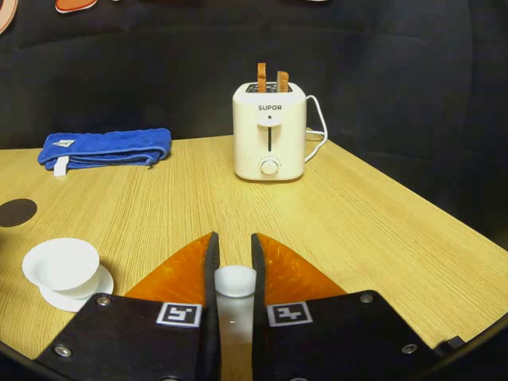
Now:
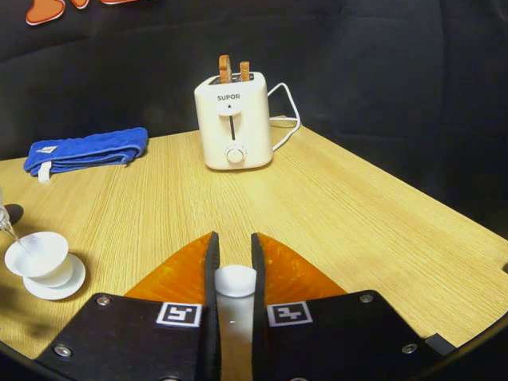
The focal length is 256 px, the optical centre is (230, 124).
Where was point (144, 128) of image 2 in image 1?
[167, 129]
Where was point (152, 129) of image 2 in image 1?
[175, 131]
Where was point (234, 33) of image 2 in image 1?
[269, 41]
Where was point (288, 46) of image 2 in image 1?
[322, 58]
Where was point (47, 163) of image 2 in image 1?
[64, 157]
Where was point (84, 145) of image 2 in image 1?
[104, 142]
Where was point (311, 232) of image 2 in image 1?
[347, 248]
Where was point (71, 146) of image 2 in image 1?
[90, 142]
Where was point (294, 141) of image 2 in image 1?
[322, 155]
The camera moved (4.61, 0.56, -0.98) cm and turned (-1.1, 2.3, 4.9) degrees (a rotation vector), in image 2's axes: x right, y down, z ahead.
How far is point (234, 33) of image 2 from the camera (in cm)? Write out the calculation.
Match in image 1: (269, 41)
Lens distortion: too large to triangulate
Depth by eye ≈ 61.8 cm
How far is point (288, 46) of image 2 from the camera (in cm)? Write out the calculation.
Match in image 1: (322, 58)
Lens distortion: too large to triangulate
Depth by eye ≈ 65.7 cm
